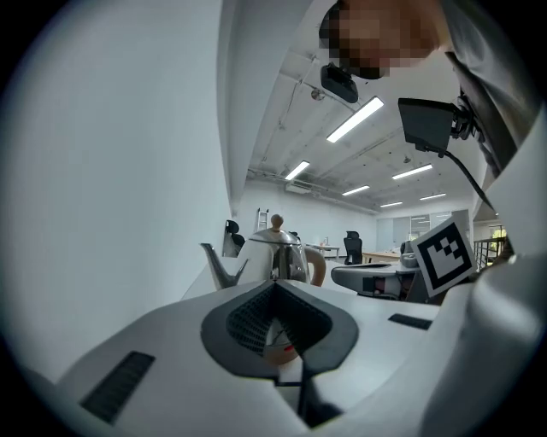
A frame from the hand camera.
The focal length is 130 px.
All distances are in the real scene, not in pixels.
**Question:** Distance of pixel (222,230) relative to pixel (300,133)? No need to be exact.
**Answer:** Going straight from pixel (300,133) to pixel (222,230) covers 278 cm.

**Question:** Distance of pixel (243,209) from the lens? No need to be exact.
**Answer:** In this image, the depth of pixel (243,209) is roughly 472 cm.

**Question:** Looking at this photo, would you say pixel (264,205) is nearer to the camera than pixel (216,201)? (yes/no)
**Answer:** No.

**Question:** Can you estimate how far pixel (264,205) is from pixel (221,206)? No need to be exact.
**Answer:** Pixel (221,206) and pixel (264,205) are 389 cm apart.

**Question:** Let me check the distance from pixel (357,241) to pixel (243,209). No need to be exact.
**Answer:** Straight-line distance, pixel (357,241) to pixel (243,209): 379 cm.

**Question:** Compared with pixel (357,241), is pixel (221,206) closer to the camera? (yes/no)
**Answer:** Yes.

**Question:** Which lies at a shorter distance from the camera: pixel (300,133) or pixel (222,230)?
**Answer:** Comparing pixel (300,133) and pixel (222,230), the smaller distance from the camera belongs to pixel (222,230).

